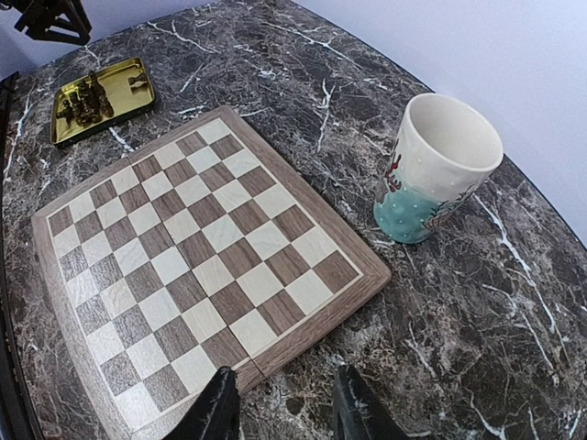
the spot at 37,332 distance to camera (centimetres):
24.5
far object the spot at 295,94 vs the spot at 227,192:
spot at 295,94
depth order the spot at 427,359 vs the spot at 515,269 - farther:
spot at 515,269
